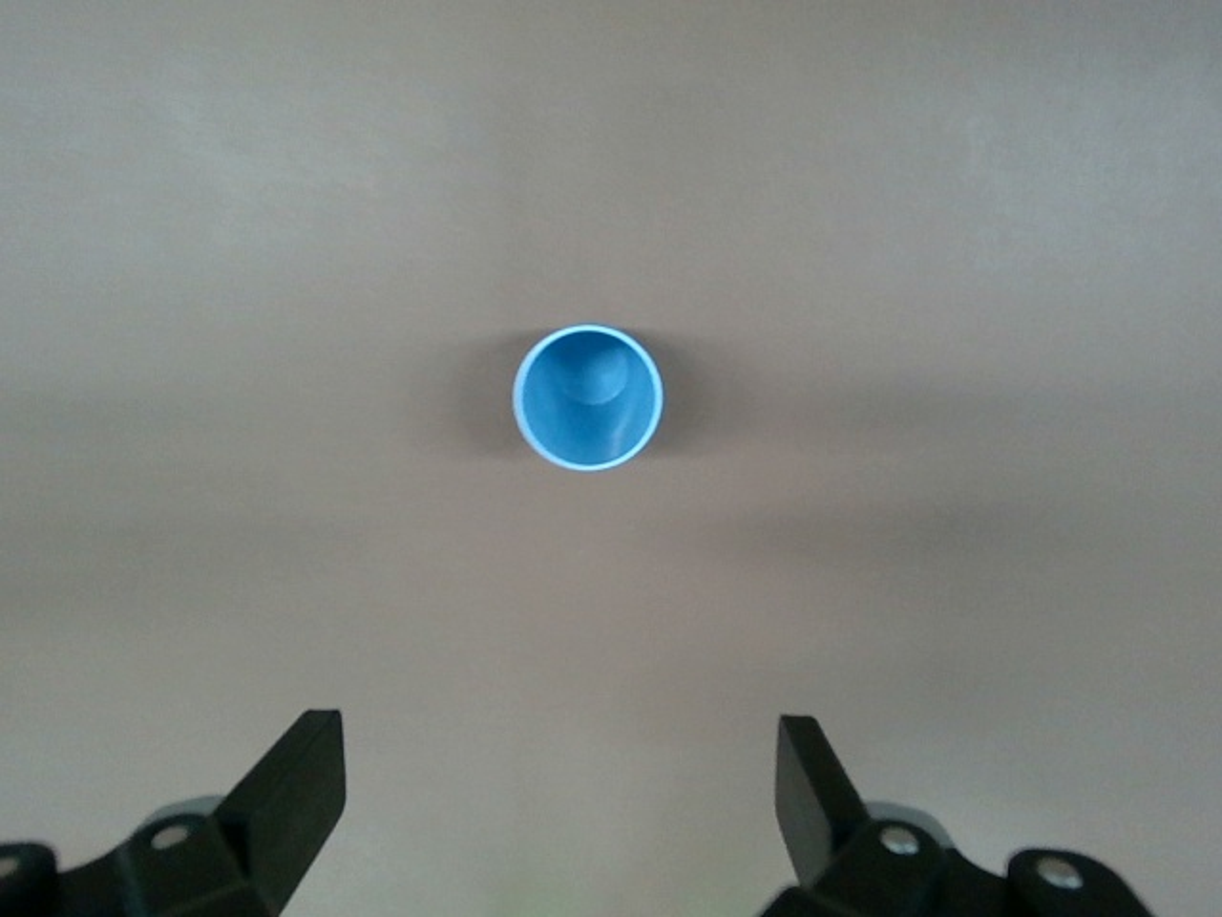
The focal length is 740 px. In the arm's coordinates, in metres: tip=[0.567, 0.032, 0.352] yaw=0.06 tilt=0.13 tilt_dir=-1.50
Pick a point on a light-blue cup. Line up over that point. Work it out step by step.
Light-blue cup: at (587, 386)
Where the gripper would land: (591, 450)
Gap right in the picture ≈ -0.004 m
Gap up in the picture ≈ 0.024 m
Picture right, in the arm's axes = (cos(yaw), sin(yaw)) = (cos(0.06), sin(0.06)) = (0.998, 0.060)
Picture up, in the arm's axes = (-sin(yaw), cos(yaw)) = (-0.060, 0.998)
Move = gap right · picture right + gap up · picture up = -0.004 · (0.998, 0.060) + 0.024 · (-0.060, 0.998) = (-0.005, 0.024) m
New position = tip + move = (0.567, 0.032) + (-0.005, 0.024) = (0.562, 0.056) m
Length of the move = √((-0.005)² + 0.024²) = 0.025 m
Lined up already (within 0.02 m)? 0.025 ≥ 0.02, so no
